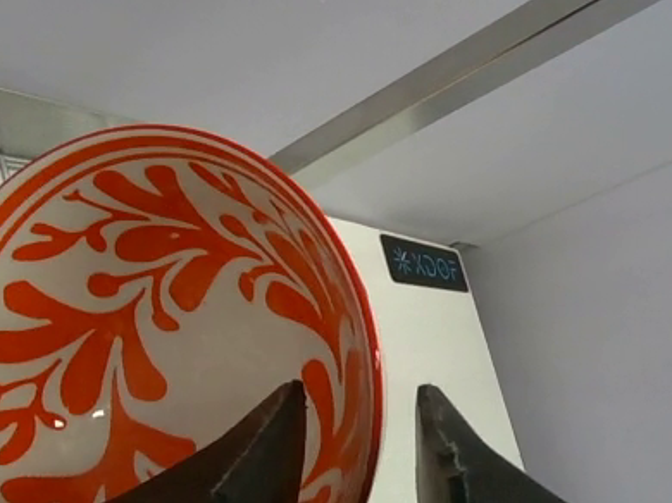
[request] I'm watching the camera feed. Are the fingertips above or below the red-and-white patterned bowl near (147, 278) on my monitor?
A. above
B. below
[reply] B. below
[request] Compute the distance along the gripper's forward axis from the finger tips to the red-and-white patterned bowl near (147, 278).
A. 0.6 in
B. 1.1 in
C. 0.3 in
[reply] B. 1.1 in
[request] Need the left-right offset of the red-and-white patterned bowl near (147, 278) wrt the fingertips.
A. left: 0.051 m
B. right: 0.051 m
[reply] A. left: 0.051 m
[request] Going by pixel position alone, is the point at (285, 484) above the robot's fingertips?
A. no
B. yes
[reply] A. no
